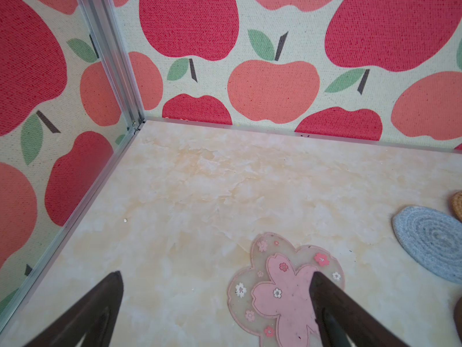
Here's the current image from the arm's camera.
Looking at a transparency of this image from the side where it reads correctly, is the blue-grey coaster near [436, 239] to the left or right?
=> right
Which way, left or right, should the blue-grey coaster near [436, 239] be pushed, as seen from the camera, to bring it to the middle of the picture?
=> left
